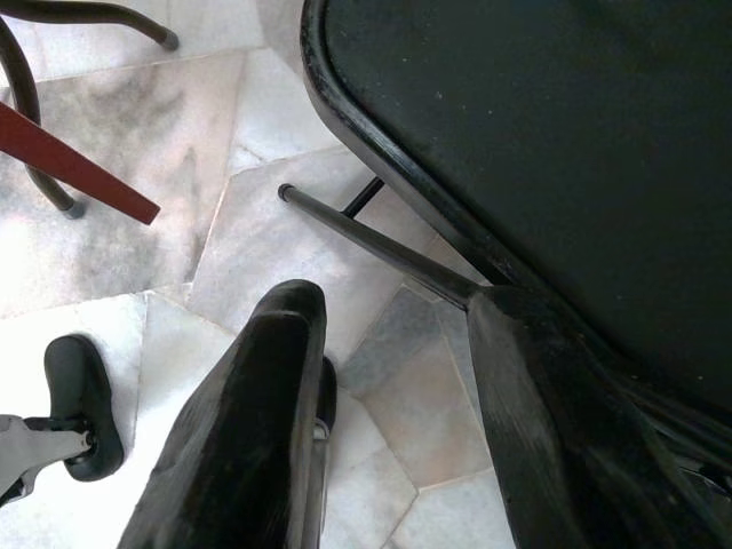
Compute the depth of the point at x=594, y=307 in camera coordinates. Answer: Around 25.3 centimeters
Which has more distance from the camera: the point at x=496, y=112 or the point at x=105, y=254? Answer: The point at x=105, y=254
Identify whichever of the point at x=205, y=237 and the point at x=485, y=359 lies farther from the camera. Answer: The point at x=205, y=237
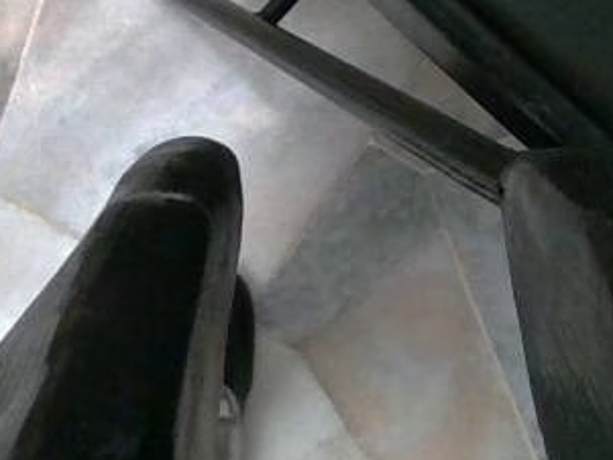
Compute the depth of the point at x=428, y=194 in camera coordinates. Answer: Around 66.4 centimeters
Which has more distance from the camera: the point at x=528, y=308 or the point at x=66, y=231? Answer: The point at x=66, y=231
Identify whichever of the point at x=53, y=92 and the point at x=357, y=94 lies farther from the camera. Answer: The point at x=53, y=92
